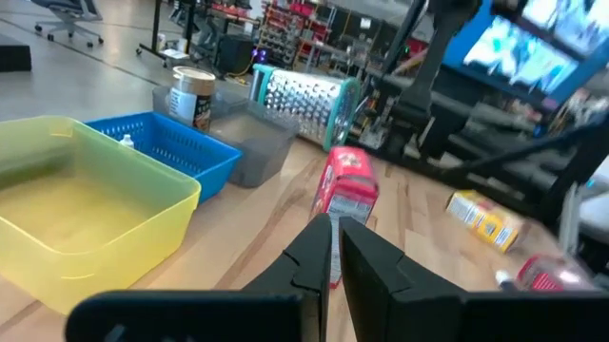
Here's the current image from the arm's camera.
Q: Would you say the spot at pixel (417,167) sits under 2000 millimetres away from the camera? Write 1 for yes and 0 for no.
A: 1
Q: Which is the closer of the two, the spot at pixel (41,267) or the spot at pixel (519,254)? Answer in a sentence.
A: Of the spot at pixel (519,254) and the spot at pixel (41,267), the one nearer the lens is the spot at pixel (41,267).
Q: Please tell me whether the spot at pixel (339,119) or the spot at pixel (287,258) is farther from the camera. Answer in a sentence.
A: As for the spot at pixel (339,119) and the spot at pixel (287,258), the farther away is the spot at pixel (339,119).
